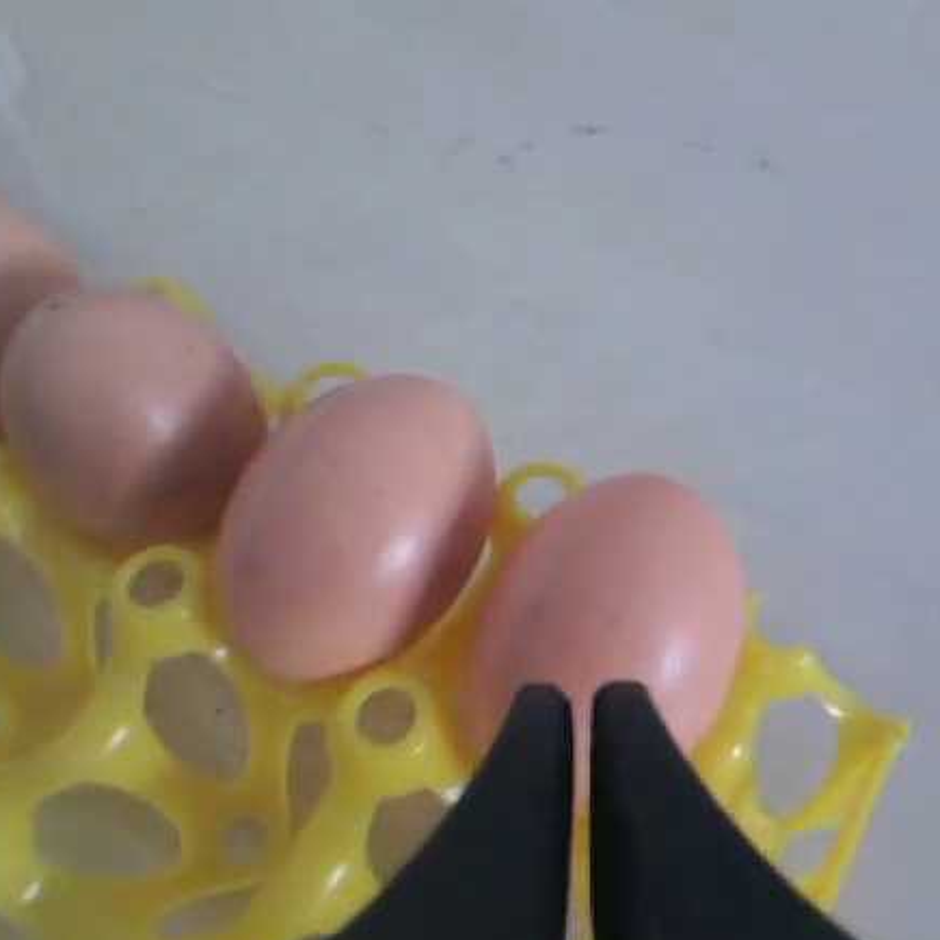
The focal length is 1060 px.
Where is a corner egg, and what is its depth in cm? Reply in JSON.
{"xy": [623, 584], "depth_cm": 16.2}
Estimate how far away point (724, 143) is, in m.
0.323
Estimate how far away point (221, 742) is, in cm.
20.8
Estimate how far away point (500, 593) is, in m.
0.170
